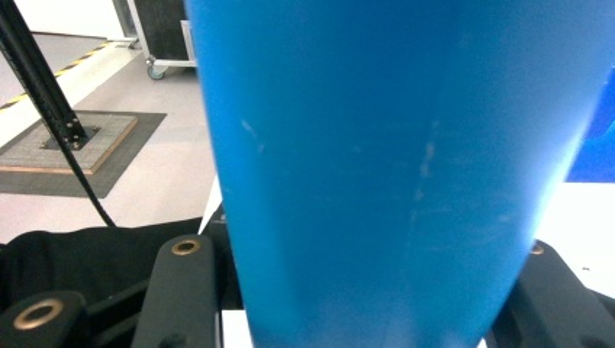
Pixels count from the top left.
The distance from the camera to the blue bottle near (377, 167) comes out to 1.6 in.
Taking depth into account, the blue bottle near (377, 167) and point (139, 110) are 71.4 in apart.
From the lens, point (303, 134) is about 1.6 in away.
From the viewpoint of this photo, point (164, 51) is 67.6 in away.
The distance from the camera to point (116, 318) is 2.6 in.
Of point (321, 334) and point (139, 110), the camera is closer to point (321, 334).
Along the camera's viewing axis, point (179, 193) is 45.3 in out.
